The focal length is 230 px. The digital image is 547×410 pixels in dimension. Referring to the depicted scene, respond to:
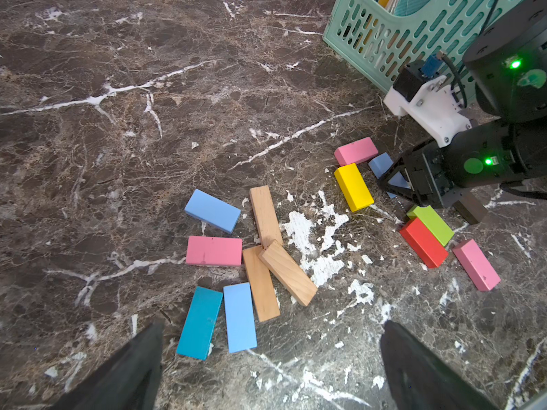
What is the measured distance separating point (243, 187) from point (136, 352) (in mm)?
240

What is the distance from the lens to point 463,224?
35.0cm

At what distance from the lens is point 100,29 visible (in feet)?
1.138

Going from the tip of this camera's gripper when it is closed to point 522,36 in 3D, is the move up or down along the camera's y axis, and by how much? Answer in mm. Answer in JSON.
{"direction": "up", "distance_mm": 151}

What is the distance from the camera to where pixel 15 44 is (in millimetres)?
314

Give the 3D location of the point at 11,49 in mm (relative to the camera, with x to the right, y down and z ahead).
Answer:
(-358, -201, 310)

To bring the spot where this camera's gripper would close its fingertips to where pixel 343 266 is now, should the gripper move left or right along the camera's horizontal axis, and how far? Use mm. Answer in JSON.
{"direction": "right", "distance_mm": 90}

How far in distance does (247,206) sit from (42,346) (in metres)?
0.236

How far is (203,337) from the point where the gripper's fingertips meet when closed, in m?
0.171

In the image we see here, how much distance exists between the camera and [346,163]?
1.081 feet

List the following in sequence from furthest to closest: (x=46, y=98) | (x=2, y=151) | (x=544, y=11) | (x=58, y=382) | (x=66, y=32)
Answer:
(x=66, y=32)
(x=46, y=98)
(x=2, y=151)
(x=58, y=382)
(x=544, y=11)

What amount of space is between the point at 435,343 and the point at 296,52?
46.1 centimetres

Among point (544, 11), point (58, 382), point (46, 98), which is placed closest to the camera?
point (544, 11)

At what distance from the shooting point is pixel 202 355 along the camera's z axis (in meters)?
0.226

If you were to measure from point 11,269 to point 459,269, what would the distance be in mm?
537

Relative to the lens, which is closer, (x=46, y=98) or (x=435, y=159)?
(x=435, y=159)

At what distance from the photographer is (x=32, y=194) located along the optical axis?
25.7 centimetres

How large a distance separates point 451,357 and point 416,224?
155 mm

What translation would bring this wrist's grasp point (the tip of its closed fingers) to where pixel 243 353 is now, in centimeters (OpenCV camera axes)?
(-3.2, 9.8, 14.9)

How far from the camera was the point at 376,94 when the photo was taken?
1.342 feet

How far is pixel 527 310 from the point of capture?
323 millimetres

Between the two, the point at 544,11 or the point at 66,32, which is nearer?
the point at 544,11

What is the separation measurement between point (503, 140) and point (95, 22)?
1.764ft

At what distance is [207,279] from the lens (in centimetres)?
26.3

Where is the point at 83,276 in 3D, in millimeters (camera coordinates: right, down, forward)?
(-200, 71, 241)

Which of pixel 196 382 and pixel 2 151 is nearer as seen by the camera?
pixel 196 382

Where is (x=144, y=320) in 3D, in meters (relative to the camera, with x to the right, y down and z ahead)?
(-0.134, 0.112, 0.239)
